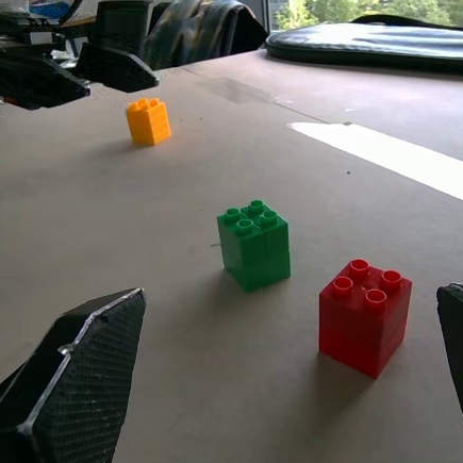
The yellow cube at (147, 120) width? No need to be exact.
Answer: 43 mm
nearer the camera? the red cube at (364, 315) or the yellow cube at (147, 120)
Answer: the red cube
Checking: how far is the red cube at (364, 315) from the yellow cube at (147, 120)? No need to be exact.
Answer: 346 mm
